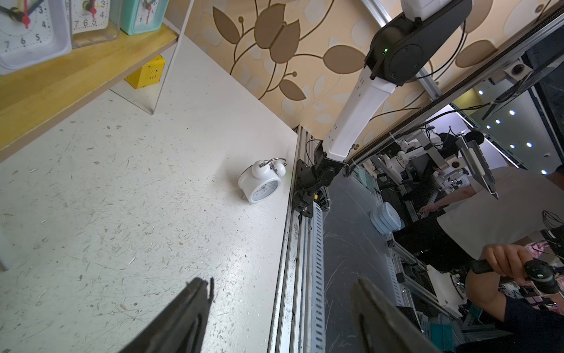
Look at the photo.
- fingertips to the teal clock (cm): 30.9
